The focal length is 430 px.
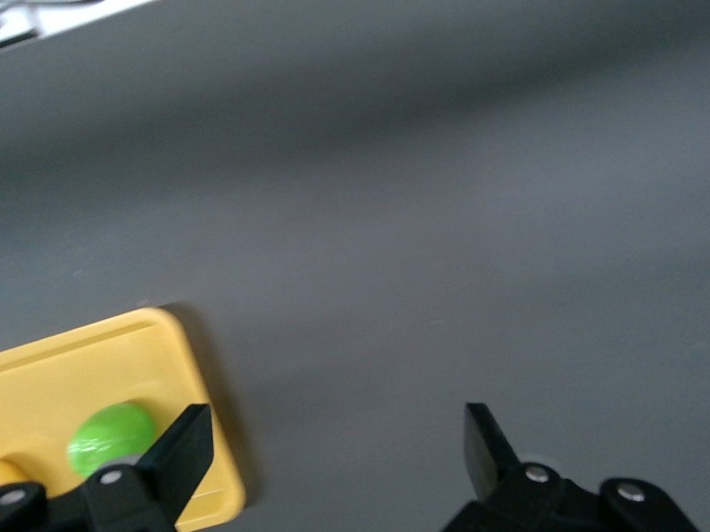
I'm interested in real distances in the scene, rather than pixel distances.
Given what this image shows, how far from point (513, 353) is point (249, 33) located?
1.459 feet

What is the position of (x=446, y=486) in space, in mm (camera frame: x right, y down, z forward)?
(105, 260, 508)

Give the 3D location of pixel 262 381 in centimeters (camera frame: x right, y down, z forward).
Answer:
(-11.1, 13.2, 49.6)

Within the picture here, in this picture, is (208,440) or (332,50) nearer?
(208,440)

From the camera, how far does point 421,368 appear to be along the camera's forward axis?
1.597 feet

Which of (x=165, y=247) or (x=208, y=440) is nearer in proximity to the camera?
(x=208, y=440)

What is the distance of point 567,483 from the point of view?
10.4cm

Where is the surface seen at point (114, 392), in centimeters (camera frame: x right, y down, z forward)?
(-28.7, 14.8, 50.3)

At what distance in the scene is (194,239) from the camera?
474mm

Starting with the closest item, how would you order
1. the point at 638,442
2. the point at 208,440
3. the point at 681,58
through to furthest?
1. the point at 208,440
2. the point at 681,58
3. the point at 638,442

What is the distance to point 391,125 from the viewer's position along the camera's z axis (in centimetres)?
44.8

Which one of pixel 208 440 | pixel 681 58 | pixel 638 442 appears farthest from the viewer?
pixel 638 442

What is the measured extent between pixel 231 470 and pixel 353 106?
0.430 metres

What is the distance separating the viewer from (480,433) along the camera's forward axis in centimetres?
12.6

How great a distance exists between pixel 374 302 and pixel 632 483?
382mm

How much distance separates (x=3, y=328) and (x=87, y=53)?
0.328 metres

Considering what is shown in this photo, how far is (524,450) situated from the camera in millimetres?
498

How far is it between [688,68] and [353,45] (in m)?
0.339

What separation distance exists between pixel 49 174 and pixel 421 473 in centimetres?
54.3

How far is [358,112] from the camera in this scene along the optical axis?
44.8cm

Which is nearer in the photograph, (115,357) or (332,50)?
(332,50)

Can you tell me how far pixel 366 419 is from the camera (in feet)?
1.636

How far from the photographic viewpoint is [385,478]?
50.9 centimetres
